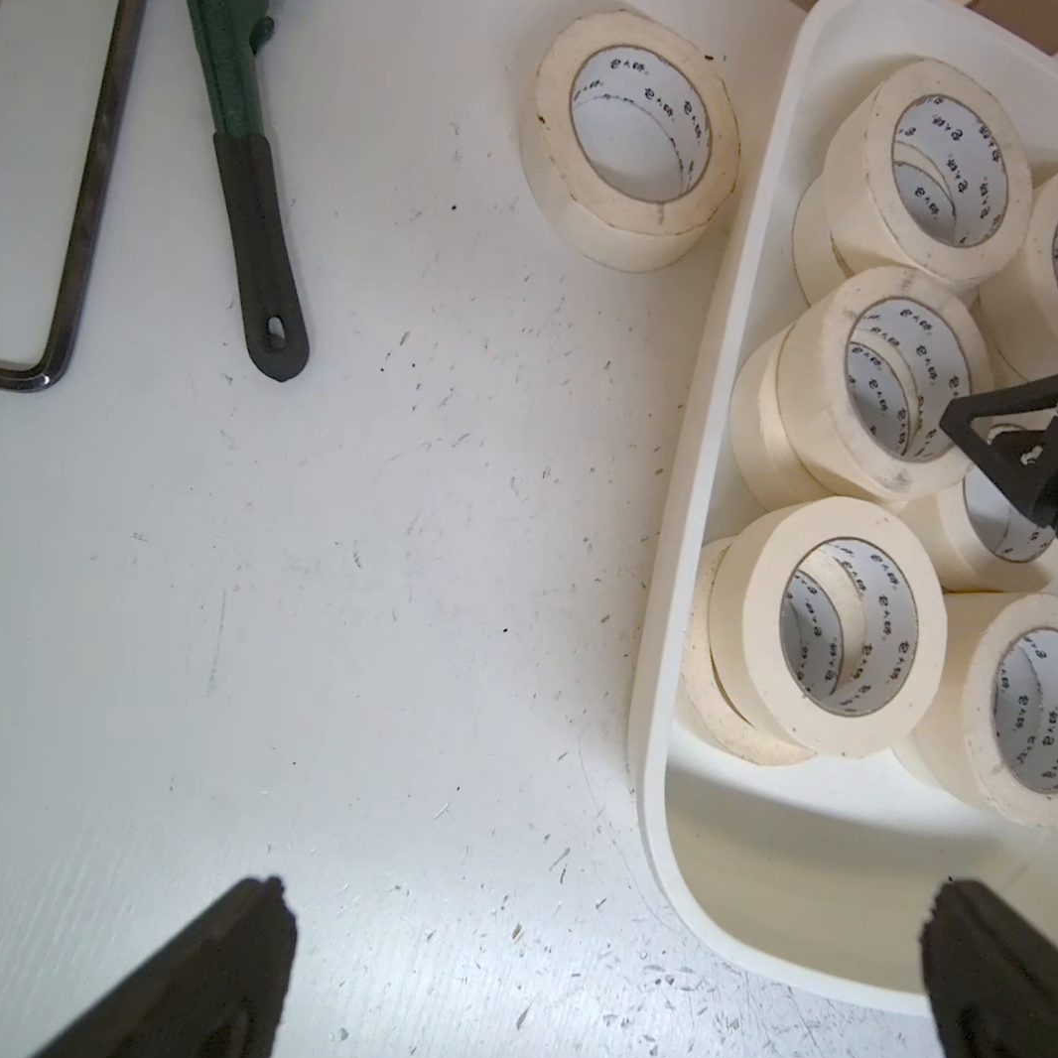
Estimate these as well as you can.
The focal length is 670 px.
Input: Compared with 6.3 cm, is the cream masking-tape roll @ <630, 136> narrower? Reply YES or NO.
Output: NO
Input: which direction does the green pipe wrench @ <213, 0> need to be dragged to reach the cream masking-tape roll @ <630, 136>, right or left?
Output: right
